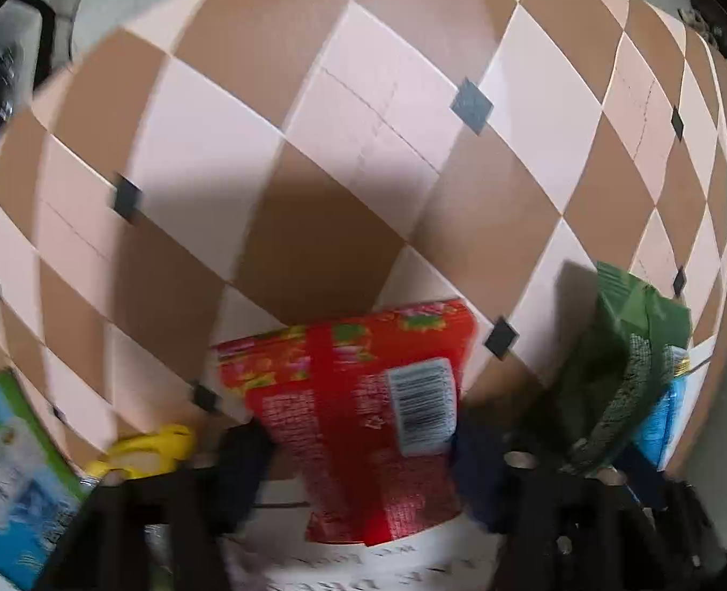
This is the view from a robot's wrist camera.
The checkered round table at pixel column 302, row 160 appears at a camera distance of 95 mm.
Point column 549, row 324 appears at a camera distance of 119 mm.
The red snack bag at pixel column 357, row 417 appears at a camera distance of 94 mm.
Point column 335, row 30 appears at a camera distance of 80 mm.
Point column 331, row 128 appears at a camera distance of 92 mm.
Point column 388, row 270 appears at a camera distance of 108 mm.
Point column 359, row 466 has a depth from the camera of 98 mm.
